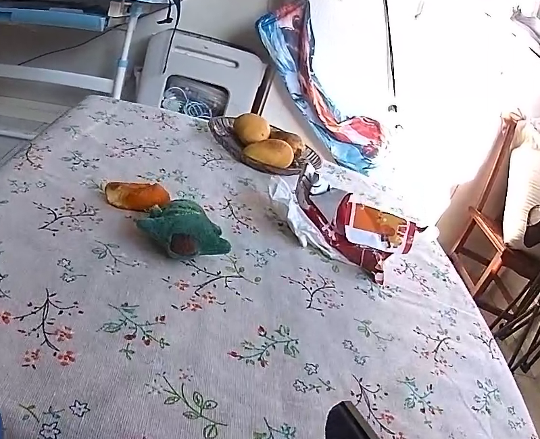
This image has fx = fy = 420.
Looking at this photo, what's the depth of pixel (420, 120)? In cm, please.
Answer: 132.1cm
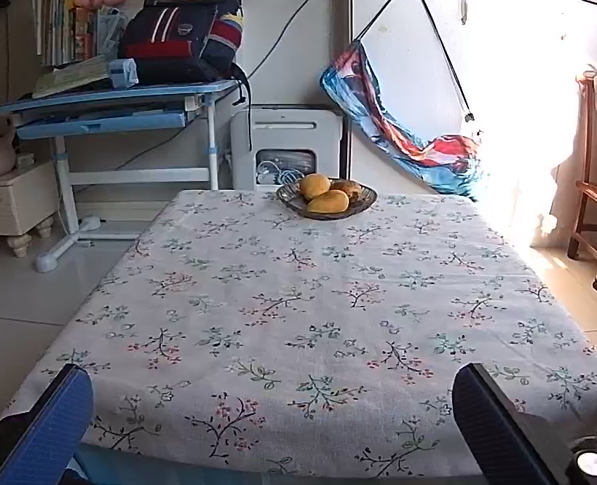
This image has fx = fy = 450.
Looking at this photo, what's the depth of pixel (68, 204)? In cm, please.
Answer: 152.1cm
